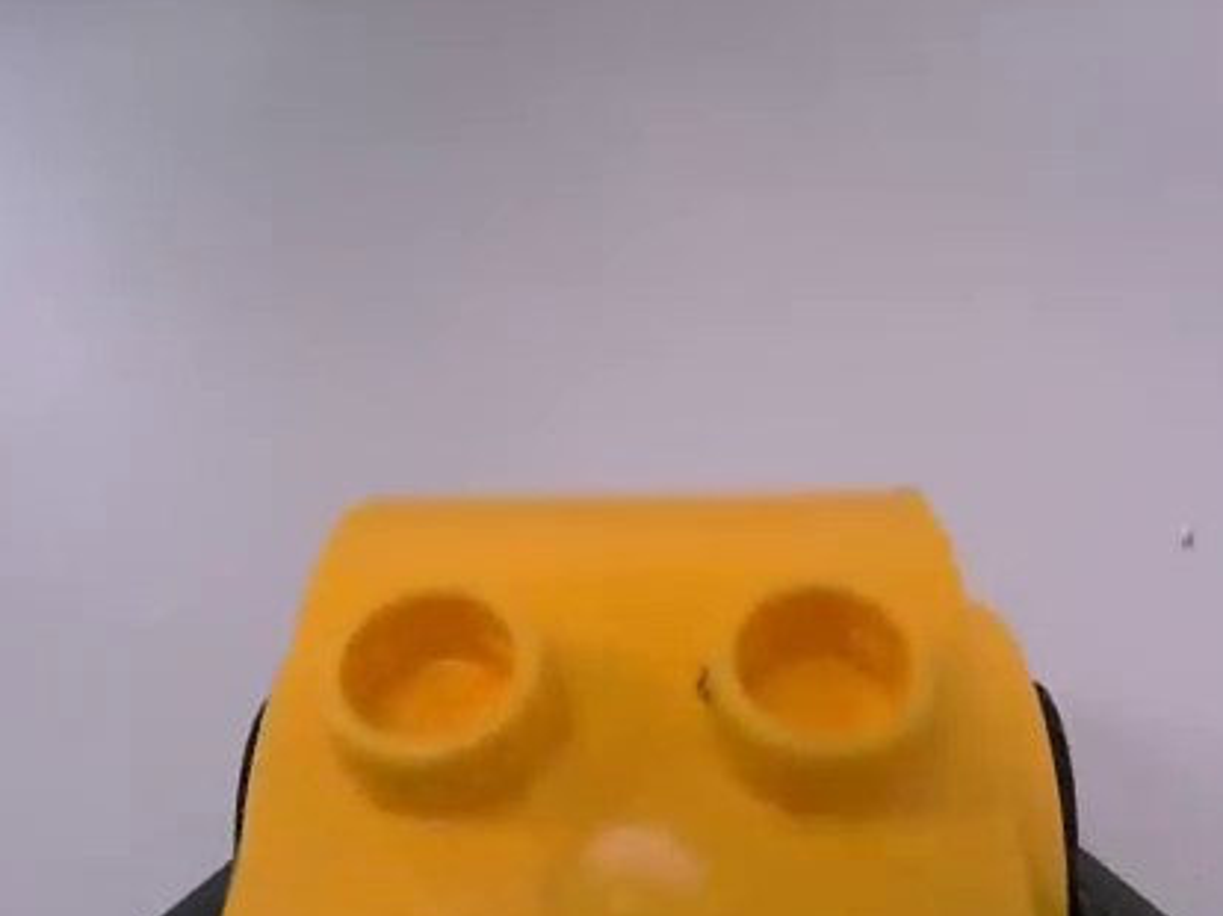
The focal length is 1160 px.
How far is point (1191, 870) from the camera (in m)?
0.109
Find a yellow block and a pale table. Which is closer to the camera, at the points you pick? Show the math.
Yellow block: at (636, 793), depth ≈ 6.7 cm
Pale table: at (651, 217), depth ≈ 18.3 cm
Compare the depths: 6.7 < 18.3
Closer: yellow block
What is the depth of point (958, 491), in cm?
14.1
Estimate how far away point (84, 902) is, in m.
0.116
